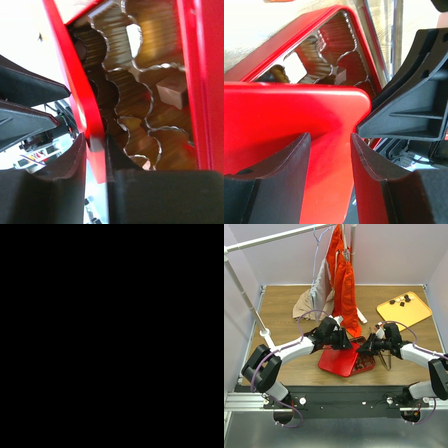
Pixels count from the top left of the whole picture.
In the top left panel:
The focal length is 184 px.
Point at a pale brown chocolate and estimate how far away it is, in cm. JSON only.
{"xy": [172, 93], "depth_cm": 11.5}
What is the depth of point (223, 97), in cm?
8.3
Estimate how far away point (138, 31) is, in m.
0.115
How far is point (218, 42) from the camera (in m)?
0.073
